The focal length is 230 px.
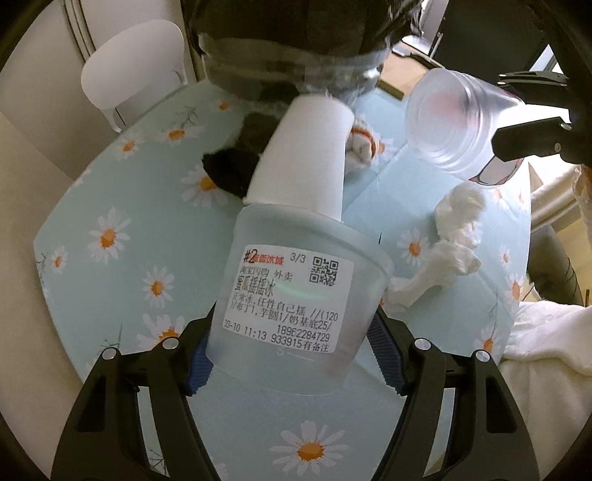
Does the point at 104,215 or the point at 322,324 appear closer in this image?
the point at 322,324

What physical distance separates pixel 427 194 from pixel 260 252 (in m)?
0.239

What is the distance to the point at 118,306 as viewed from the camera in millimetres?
163

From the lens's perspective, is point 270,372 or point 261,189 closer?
point 270,372

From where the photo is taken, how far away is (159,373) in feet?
0.177

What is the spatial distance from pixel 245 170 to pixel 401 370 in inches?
6.56

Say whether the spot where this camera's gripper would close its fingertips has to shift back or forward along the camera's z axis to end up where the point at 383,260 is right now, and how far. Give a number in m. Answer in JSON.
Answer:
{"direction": "back", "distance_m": 0.049}

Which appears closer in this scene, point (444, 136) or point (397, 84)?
point (444, 136)

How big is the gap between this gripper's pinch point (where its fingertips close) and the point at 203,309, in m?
0.091

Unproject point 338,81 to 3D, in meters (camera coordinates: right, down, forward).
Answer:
(0.041, -0.154, 0.178)

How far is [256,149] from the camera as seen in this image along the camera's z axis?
168 mm

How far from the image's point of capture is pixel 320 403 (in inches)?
6.08

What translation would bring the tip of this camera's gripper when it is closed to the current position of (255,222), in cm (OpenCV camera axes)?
(-1.4, -4.1, -4.9)

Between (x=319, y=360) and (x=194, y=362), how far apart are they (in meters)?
0.043

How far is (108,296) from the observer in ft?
0.541

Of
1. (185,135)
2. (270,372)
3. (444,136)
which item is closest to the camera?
(270,372)

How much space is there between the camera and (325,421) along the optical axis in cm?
14.8

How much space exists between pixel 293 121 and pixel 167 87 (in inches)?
36.29

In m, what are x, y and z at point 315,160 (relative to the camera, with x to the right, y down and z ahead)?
(0.013, -0.053, 0.142)

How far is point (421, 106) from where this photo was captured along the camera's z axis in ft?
0.285

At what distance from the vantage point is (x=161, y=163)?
21.9 cm

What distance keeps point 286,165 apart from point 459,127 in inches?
4.21

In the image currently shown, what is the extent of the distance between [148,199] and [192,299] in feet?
0.393

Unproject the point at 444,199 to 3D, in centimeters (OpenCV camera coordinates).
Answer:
(16.1, -4.5, 20.4)

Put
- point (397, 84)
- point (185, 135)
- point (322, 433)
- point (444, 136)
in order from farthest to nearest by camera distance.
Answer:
1. point (397, 84)
2. point (185, 135)
3. point (322, 433)
4. point (444, 136)

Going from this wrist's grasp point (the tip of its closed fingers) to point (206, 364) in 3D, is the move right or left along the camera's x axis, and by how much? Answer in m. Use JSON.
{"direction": "left", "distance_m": 0.034}

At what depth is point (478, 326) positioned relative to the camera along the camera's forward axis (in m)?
0.184
